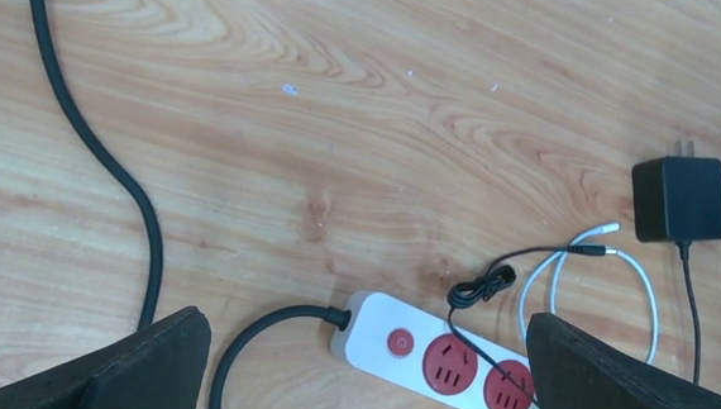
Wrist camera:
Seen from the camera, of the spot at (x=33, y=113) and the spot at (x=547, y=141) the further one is the spot at (x=547, y=141).
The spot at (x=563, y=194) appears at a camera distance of 39.9 centimeters.
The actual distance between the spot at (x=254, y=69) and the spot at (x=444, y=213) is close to 15.1 centimeters.
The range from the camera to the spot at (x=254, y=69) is 33.9 centimeters.
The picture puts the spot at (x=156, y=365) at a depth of 11.1 centimeters.
